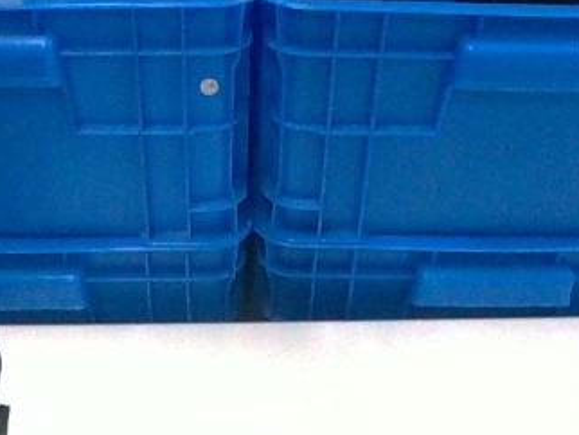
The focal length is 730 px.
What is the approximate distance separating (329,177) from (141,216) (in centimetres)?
12.0

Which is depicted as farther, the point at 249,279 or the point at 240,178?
the point at 249,279

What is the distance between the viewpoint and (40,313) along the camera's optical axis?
1.583 ft

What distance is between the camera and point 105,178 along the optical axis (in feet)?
1.410

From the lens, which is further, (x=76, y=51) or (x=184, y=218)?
(x=184, y=218)

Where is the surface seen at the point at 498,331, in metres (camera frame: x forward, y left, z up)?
(0.486, -0.136, -0.074)

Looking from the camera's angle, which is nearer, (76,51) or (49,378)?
(76,51)

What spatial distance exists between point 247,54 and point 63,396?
22.7cm

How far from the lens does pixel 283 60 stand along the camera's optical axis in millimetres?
407

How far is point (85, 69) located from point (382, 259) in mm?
227

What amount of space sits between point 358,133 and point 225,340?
157 millimetres

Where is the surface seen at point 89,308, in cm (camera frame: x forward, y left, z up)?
(48.1, 13.5, -6.1)

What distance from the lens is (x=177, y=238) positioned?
0.459m

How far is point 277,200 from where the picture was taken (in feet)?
1.506

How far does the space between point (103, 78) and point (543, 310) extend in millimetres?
338

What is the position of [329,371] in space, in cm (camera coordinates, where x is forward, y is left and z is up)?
(45.1, -2.4, -9.4)

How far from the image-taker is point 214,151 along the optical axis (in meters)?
0.433

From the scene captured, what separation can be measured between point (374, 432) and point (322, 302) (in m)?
0.112

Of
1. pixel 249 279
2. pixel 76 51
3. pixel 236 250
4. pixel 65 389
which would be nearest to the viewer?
pixel 76 51

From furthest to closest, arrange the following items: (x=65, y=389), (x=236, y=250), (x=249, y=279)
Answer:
(x=249, y=279) > (x=236, y=250) > (x=65, y=389)

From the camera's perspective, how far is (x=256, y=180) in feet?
1.580

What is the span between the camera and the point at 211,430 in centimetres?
41.0

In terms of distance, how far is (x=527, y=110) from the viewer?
432 mm
